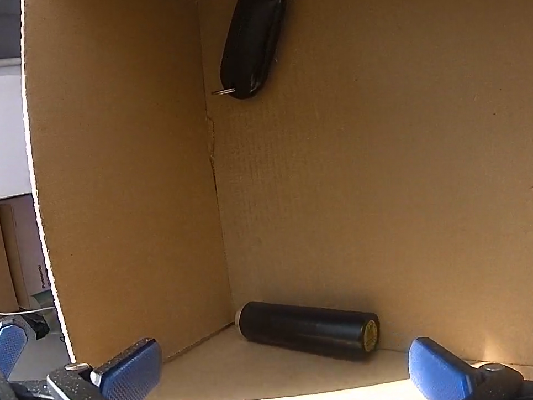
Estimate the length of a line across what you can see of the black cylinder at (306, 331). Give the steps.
Real size ≈ 2.1 cm
Edges: (305, 352), (309, 307)
Apparent size = √((309 − 305)² + (352 − 307)²) = 45 px
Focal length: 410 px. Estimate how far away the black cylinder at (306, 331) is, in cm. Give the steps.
Depth = focal length × real size / apparent size = 410 × 2.1 / 45 = 19.1 cm
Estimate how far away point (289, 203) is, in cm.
20.1
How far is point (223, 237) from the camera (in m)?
0.23
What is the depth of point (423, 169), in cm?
16.1
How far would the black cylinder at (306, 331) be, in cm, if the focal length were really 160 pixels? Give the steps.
Depth = focal length × real size / apparent size = 160 × 2.1 / 45 = 7.5 cm
